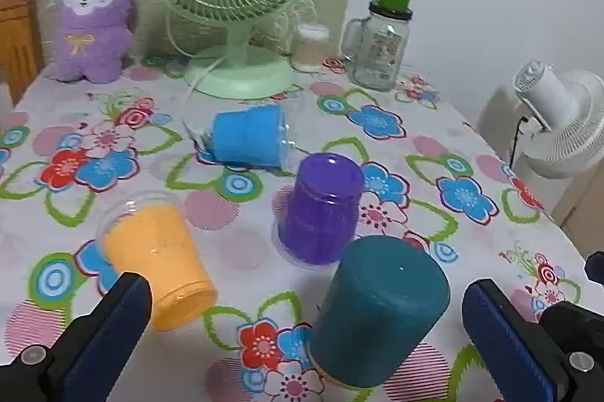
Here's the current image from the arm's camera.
depth of the purple cup
I need it in cm. Roughly is fine. Leave out the unit.
Answer: 29
What's the minimum gripper opening that fits around the purple cup (cm)? Roughly is fine. Leave out the unit.
Answer: 6
